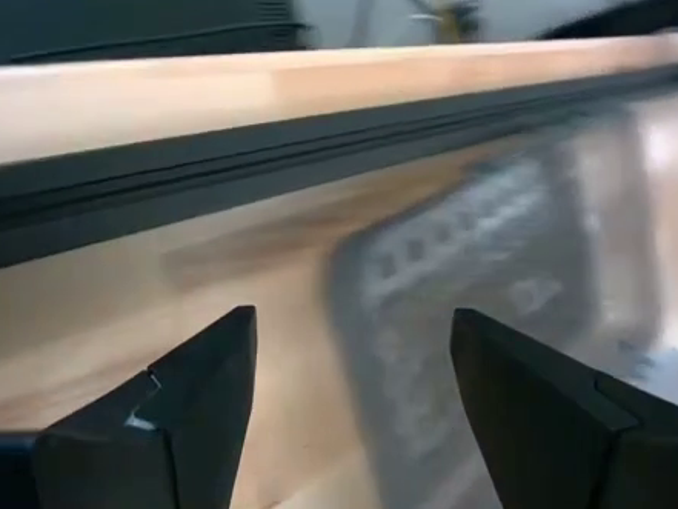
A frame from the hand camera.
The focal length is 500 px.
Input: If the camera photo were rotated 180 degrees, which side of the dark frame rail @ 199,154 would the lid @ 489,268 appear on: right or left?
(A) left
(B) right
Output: A
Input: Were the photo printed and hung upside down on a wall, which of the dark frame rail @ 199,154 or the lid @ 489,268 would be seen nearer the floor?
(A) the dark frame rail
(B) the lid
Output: A
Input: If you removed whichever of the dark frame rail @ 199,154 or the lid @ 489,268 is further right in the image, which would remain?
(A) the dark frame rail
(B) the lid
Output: A
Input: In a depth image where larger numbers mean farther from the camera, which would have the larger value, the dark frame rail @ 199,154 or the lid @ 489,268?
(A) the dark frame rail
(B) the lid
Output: B
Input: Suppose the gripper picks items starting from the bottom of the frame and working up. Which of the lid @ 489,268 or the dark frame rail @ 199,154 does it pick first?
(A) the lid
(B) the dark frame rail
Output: A
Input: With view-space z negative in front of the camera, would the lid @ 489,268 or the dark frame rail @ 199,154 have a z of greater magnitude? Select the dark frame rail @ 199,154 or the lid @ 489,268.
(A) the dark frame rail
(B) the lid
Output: B
